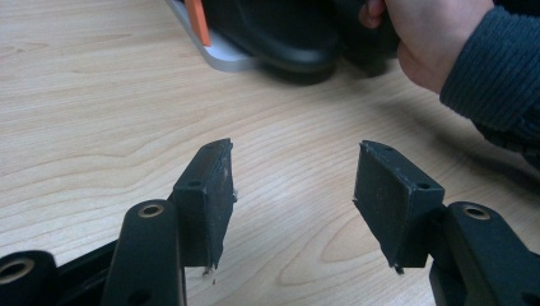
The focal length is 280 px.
Operator: Determine the distance from the spot at [212, 179] to the spot at [497, 69]. Measure in centimeters. No need to be exact. Tell me briefly.
Robot: About 18 cm, straight-line.
Operator: I want the one farther from the camera, the spot at [212, 179] or the spot at [497, 160]. Tell me briefly.
Robot: The farther one is the spot at [497, 160].
Operator: From where this photo was taken, how far away is the spot at [497, 69], in centimeters? No need to be exact. Tell me briefly.
Robot: 16 cm, roughly.
